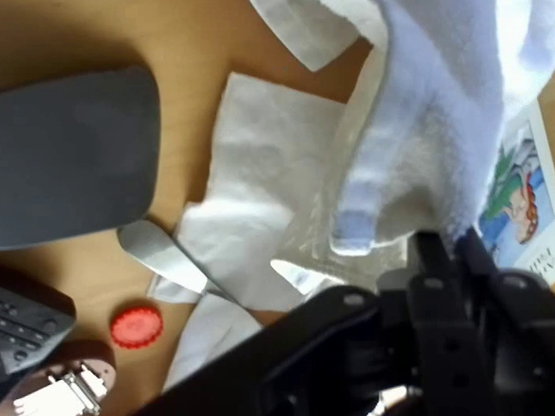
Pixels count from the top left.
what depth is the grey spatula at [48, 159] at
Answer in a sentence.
The grey spatula at [48, 159] sits about 28.6 centimetres away.
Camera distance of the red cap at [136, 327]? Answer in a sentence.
I'd say 38.2 centimetres.
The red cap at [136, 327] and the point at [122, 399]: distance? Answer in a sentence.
I get 6.7 centimetres.
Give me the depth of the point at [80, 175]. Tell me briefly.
Depth: 30.2 centimetres.
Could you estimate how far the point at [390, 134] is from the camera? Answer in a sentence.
It's roughly 14.3 centimetres from the lens.
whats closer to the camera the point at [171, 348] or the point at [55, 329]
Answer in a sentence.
The point at [55, 329] is nearer the lens.
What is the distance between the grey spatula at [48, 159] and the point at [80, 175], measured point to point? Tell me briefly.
Estimated: 2.0 centimetres.
